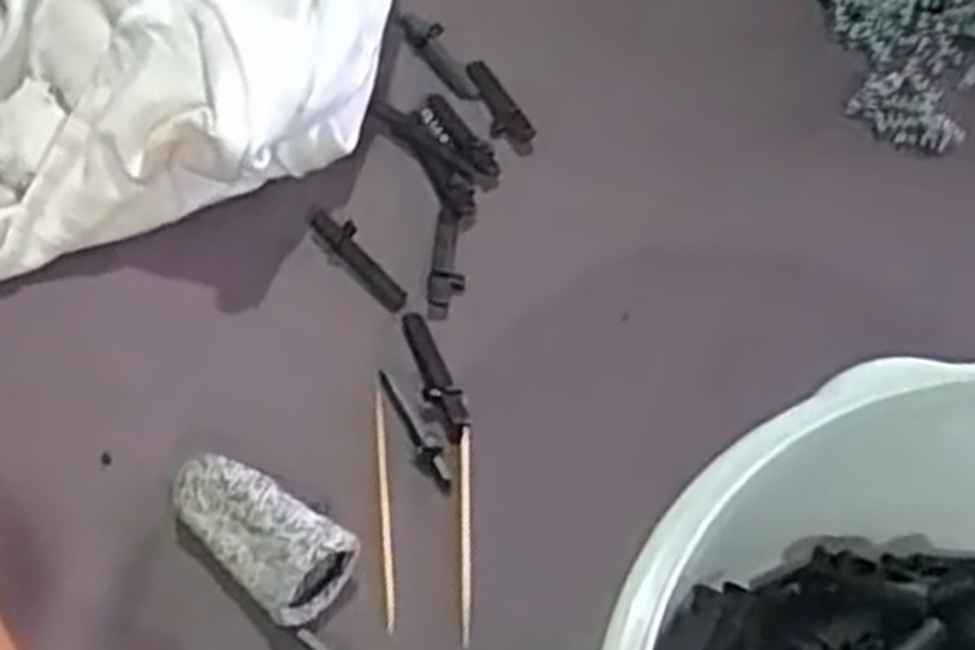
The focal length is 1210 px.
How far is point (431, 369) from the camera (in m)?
0.31
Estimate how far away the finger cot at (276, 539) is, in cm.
28.6
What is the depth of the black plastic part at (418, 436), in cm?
30.8
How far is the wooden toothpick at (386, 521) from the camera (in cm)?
29.9
